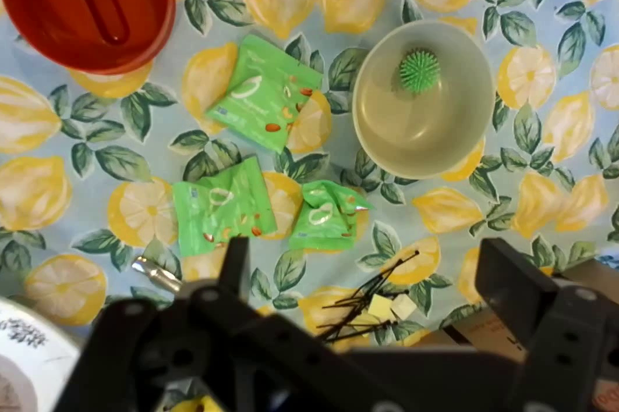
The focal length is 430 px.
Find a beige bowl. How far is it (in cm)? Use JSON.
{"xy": [412, 138], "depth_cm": 46.5}
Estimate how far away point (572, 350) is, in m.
0.087
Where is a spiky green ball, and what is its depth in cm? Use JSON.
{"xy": [420, 71], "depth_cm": 42.0}
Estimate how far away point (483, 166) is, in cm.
50.3
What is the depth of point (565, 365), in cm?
8.3
